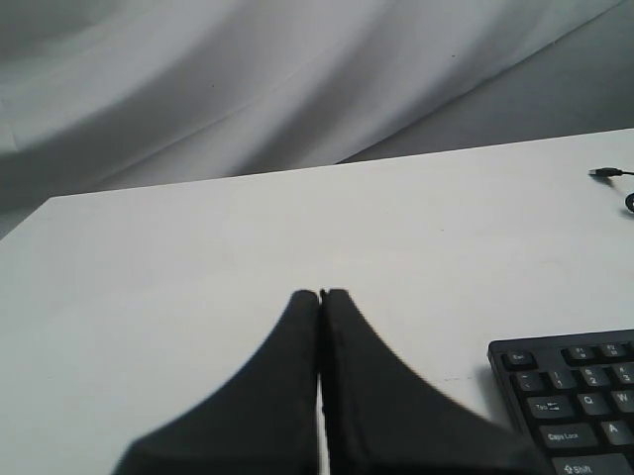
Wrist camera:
For this image, determine the depth of pixel 472,115.
39.1 inches
How far back from the lens is pixel 111,382?
14.8 inches
How do pixel 541,411 and pixel 124,411 compare, which is closer to the camera?
pixel 541,411
Given pixel 96,211 and pixel 54,307, return the one farther from the camera.
pixel 96,211
What's the camera's distance to pixel 212,298?
17.8 inches
Distance, pixel 111,382 to pixel 541,411?
11.8 inches
Please give distance of pixel 54,307 from pixel 96,211.
7.6 inches
